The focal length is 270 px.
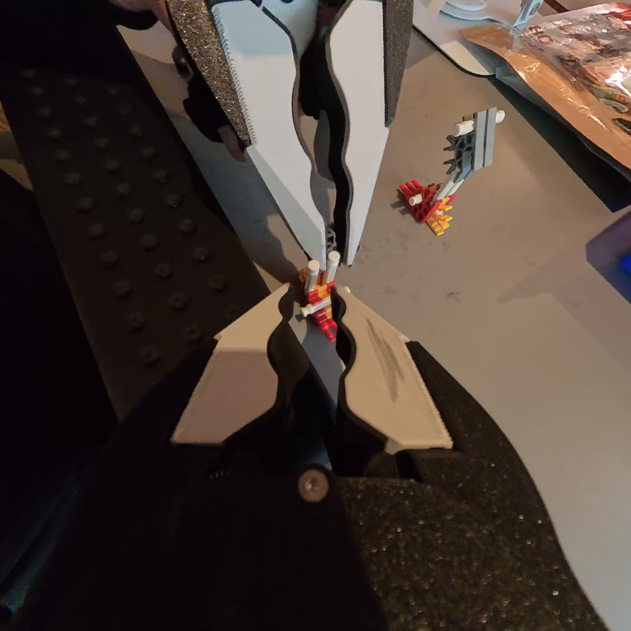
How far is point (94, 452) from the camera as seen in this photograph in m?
0.219

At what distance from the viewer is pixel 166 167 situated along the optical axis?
17.8cm

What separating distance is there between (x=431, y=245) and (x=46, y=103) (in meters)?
0.291

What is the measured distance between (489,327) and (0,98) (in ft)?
1.225

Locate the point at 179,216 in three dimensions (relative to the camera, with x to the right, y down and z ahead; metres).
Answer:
(-0.085, -0.062, 0.166)

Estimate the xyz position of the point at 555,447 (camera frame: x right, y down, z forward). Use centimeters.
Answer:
(14.7, 8.1, 16.2)

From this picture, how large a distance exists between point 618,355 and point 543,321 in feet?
0.181

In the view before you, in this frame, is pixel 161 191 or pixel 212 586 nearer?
pixel 212 586

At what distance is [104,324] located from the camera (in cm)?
14.2

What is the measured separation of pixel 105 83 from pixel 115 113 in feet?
0.105

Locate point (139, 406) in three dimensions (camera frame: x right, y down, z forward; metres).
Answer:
(-0.047, 0.024, 0.071)

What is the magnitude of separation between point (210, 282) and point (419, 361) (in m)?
0.121

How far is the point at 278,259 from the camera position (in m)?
0.187

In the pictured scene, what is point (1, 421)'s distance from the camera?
0.150 metres

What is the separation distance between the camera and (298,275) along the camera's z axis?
184mm

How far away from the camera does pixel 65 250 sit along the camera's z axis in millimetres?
153

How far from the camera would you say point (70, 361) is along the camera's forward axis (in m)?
0.188

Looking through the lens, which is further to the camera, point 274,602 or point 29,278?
point 29,278

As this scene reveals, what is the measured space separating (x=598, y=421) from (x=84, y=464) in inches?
14.82

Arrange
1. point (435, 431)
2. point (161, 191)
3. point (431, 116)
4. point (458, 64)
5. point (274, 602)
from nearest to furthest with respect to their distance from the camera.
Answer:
point (274, 602), point (435, 431), point (161, 191), point (431, 116), point (458, 64)

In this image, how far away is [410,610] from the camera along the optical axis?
38 millimetres

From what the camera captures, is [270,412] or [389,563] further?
[270,412]

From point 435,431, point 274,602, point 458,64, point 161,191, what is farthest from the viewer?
point 458,64
